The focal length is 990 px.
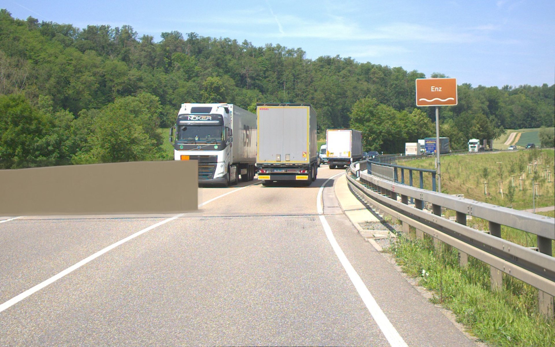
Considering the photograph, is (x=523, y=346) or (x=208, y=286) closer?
(x=523, y=346)

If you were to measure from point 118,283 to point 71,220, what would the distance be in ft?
37.2

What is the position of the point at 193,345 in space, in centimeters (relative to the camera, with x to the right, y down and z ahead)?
(-65, 139, 790)

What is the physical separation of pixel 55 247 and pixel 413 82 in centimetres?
948

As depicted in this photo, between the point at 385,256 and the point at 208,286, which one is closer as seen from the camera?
the point at 208,286

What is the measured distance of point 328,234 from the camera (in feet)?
62.7

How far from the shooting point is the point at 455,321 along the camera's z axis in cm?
915

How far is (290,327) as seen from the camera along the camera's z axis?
873 centimetres

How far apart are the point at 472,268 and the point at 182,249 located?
4.89 m

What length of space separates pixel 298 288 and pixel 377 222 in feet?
34.7

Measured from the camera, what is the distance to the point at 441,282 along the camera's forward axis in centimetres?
1139

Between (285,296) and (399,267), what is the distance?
3193 millimetres

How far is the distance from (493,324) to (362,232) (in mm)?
11076

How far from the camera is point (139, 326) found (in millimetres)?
8696

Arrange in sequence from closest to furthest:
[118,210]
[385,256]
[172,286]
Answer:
1. [172,286]
2. [385,256]
3. [118,210]

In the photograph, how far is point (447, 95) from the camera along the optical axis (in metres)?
21.8

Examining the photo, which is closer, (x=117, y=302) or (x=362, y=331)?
(x=362, y=331)

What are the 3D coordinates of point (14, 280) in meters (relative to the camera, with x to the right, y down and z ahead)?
(-3.12, 1.30, 11.81)

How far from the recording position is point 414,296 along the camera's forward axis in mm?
10779

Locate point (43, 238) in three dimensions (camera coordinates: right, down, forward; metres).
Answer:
(-4.09, 1.20, 17.42)

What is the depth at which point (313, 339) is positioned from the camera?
8.28 metres

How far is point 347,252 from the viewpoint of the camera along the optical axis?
1536cm

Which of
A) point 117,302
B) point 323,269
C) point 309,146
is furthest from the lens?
point 309,146
